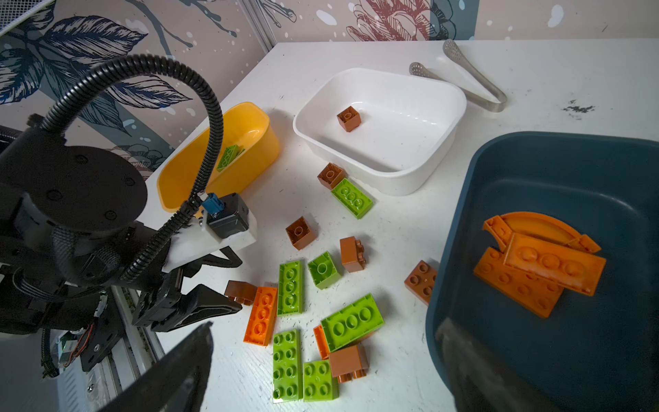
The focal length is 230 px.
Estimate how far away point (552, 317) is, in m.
0.211
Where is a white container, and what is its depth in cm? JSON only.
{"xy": [410, 109], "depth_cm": 38.1}
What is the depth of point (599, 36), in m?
0.349
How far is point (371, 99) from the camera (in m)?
0.430
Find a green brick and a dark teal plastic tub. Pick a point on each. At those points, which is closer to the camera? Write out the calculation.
Green brick: at (358, 319), depth: about 24.8 cm
Dark teal plastic tub: at (584, 354), depth: about 19.2 cm
Compare the depths: 19.2 < 24.8
Closer: dark teal plastic tub
